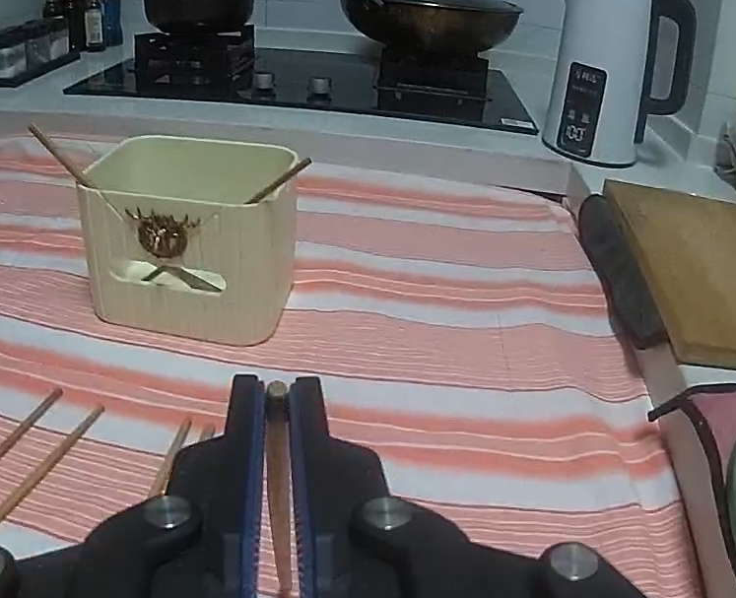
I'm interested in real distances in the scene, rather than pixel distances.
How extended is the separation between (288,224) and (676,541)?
376 mm

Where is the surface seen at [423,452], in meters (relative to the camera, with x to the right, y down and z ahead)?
(0.039, 0.103, 0.397)

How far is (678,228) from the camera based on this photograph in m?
0.56

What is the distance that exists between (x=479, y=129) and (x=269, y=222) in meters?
0.50

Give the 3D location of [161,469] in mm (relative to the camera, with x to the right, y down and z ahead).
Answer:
(-124, 108, 349)

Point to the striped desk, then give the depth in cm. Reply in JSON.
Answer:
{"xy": [481, 339], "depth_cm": 50.4}

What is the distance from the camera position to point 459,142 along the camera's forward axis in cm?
77.3

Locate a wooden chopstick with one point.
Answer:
(279, 477)

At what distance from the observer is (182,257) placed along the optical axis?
0.43 meters

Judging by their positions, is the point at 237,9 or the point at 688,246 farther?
the point at 237,9

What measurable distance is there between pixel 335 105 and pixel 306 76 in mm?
197

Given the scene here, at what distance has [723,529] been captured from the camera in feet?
0.91

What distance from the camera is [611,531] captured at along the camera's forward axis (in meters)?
0.34

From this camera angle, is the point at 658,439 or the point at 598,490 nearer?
the point at 598,490

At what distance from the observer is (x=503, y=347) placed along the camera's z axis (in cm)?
49.5

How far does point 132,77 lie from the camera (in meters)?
0.93

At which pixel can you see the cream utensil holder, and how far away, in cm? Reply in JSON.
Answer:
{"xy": [185, 255], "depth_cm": 42.9}

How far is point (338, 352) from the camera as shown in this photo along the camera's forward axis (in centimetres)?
47.6

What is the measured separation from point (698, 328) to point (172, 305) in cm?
40.5

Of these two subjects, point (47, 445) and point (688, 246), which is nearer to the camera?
point (47, 445)
